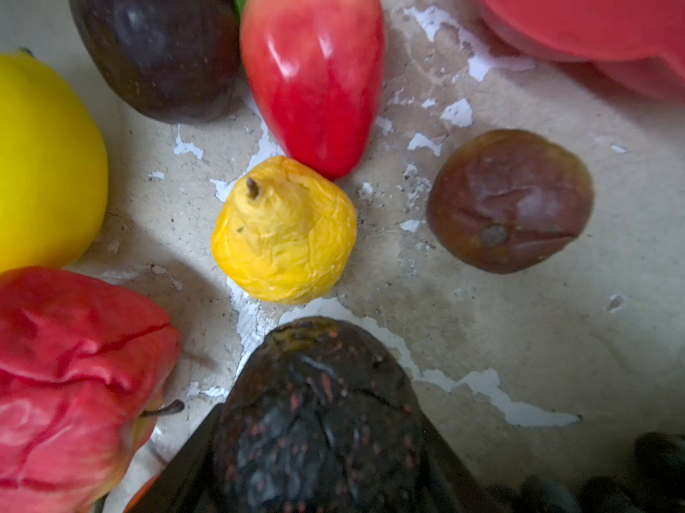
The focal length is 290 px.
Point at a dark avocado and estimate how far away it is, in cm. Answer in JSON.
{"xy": [318, 442], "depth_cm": 6.4}
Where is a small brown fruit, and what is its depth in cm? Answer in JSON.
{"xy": [513, 191], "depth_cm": 9.8}
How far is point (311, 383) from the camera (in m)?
0.069
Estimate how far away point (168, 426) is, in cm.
13.7
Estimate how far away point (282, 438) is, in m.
0.064
